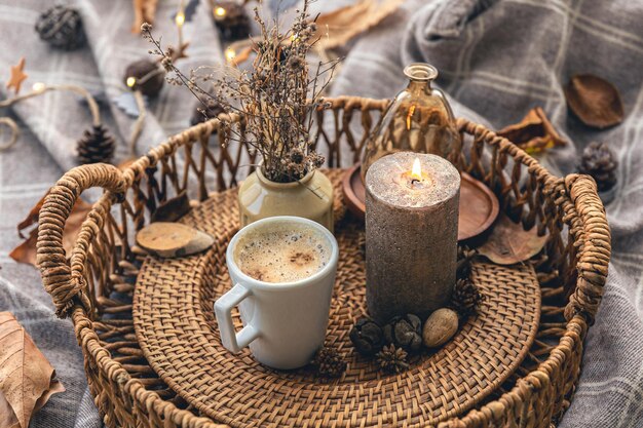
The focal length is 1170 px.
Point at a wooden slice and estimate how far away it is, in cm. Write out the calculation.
Location: (469, 203)
Endpoints: (342, 189), (498, 211)
Size in the image = √((498 − 342)² + (211 − 189)²) = 158 px
True size ≈ 13.1 cm
Distance = focal length × true size / size in the image = 1170 × 13.1 / 158 = 97.0 cm
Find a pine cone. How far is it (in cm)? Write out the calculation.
Location: (599, 165)
Endpoints: (590, 143), (609, 188)
Size in the image = √((609 − 590)² + (188 − 143)²) = 49 px
True size ≈ 4.4 cm
Distance = focal length × true size / size in the image = 1170 × 4.4 / 49 = 105.1 cm
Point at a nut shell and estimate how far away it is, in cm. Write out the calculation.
Location: (440, 327)
Endpoints: (426, 346), (453, 311)
Size in the image = √((453 − 426)² + (346 − 311)²) = 44 px
True size ≈ 3.2 cm
Distance = focal length × true size / size in the image = 1170 × 3.2 / 44 = 85.1 cm
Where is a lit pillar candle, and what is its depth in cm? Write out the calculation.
Location: (411, 234)
Endpoints: (405, 312), (415, 154)
Size in the image = √((415 − 405)² + (312 − 154)²) = 158 px
True size ≈ 11.4 cm
Distance = focal length × true size / size in the image = 1170 × 11.4 / 158 = 84.4 cm
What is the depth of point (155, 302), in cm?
89.6
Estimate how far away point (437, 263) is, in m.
0.849
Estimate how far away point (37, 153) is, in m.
1.174
